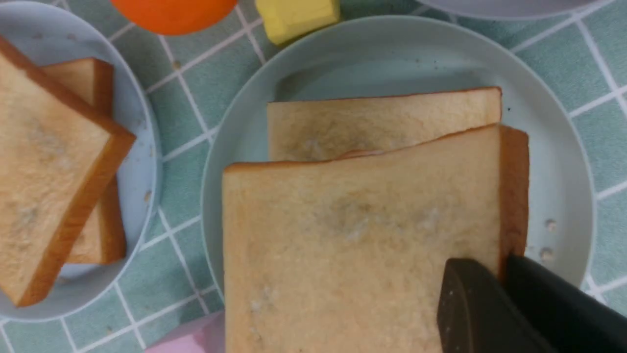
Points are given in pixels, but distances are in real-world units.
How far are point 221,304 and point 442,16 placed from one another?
0.198m

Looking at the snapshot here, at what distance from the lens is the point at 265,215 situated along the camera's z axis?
0.439ft

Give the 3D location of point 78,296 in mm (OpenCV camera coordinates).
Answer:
(-143, 69, 267)

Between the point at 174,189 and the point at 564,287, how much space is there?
217 mm

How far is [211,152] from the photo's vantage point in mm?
235

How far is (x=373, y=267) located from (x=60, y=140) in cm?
19.0

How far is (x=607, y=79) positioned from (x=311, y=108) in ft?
0.467

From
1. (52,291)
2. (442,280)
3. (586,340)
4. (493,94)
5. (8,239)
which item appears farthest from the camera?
(52,291)

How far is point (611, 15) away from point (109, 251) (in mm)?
289

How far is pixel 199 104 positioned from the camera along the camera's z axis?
0.258 meters

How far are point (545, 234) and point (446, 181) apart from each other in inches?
5.23

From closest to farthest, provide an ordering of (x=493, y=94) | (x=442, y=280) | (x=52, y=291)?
(x=442, y=280) < (x=493, y=94) < (x=52, y=291)

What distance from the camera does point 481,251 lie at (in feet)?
0.349

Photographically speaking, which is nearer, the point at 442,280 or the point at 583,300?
the point at 583,300

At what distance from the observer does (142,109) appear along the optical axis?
26.0 cm

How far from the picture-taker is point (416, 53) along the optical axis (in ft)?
0.715

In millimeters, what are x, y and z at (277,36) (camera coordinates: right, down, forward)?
(-19, -71, 218)

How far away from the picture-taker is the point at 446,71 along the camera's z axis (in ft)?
0.725

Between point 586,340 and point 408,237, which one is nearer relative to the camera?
point 586,340

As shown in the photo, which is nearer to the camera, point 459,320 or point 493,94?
point 459,320

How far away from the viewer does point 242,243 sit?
0.136 metres

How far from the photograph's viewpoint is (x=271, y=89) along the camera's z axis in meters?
0.234

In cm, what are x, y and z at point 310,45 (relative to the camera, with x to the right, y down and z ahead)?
(-0.3, -6.8, 22.2)
